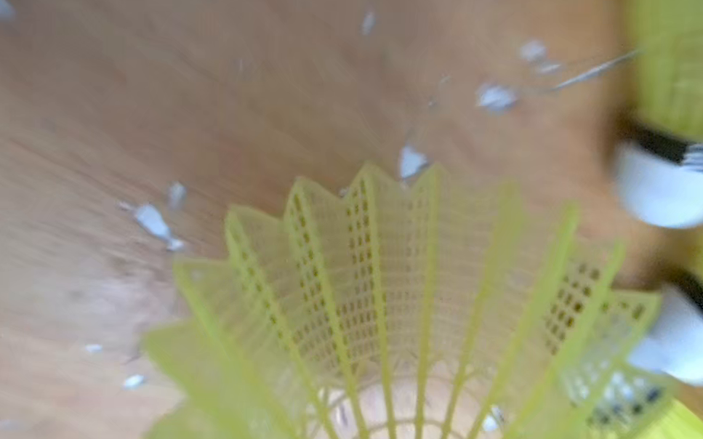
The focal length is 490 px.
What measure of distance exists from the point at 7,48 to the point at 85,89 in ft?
0.048

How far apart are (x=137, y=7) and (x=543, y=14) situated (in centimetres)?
9.1

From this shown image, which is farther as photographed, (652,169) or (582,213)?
(582,213)

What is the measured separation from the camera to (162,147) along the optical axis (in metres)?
0.113

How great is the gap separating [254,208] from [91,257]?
1.50 inches

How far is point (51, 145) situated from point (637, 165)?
0.133 meters

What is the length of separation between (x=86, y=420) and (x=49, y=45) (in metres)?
0.082

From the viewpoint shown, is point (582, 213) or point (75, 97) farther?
point (582, 213)

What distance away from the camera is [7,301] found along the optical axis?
116 mm

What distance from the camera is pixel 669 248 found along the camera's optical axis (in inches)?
5.43

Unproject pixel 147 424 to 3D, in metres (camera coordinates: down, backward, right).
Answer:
(0.050, -0.128, -0.051)

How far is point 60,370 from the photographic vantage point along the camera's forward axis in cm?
12.2

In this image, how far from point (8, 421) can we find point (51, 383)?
0.014 metres

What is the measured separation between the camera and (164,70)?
109mm

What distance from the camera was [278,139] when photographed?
0.116 m

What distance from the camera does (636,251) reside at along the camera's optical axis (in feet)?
0.450

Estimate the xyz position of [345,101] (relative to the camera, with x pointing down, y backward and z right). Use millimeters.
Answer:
(-25, -116, -1)

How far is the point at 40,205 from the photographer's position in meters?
0.112

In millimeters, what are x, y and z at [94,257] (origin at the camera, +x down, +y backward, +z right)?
(9, -116, -58)

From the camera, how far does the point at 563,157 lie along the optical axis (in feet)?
0.416
